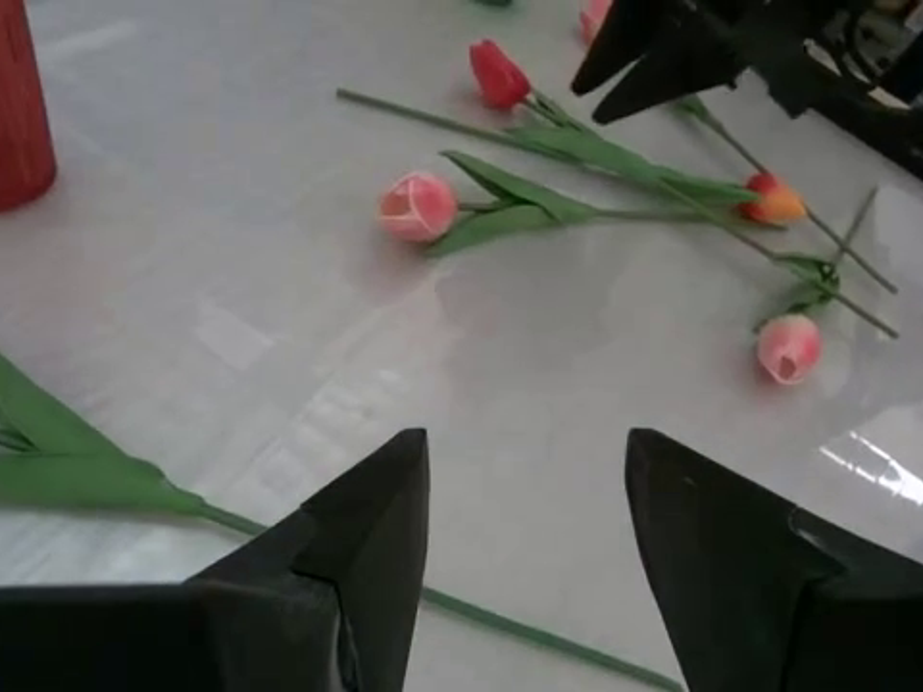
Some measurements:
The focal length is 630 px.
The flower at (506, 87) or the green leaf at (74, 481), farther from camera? flower
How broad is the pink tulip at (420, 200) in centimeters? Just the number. 3.5
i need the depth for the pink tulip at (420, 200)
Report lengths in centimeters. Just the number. 28.1
